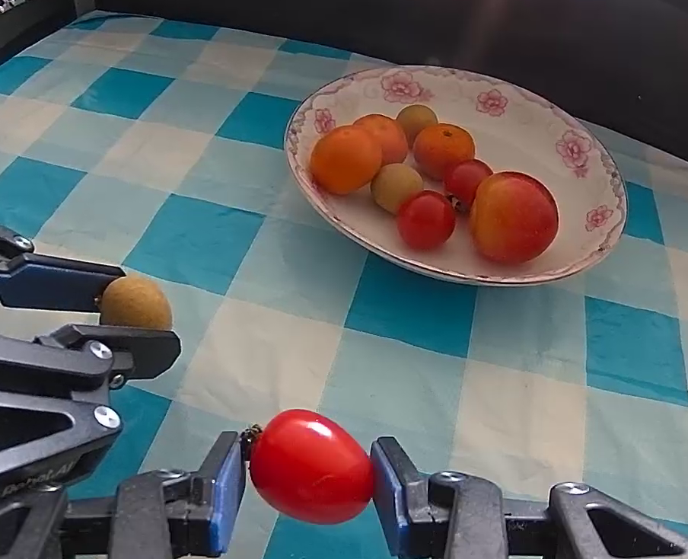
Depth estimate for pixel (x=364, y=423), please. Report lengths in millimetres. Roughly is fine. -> 213
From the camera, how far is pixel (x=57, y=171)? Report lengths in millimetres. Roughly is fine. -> 291
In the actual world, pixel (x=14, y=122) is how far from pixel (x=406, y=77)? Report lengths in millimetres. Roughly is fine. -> 254
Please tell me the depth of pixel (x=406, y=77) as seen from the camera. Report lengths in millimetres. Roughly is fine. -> 333
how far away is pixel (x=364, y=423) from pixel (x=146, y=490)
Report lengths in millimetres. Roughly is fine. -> 134
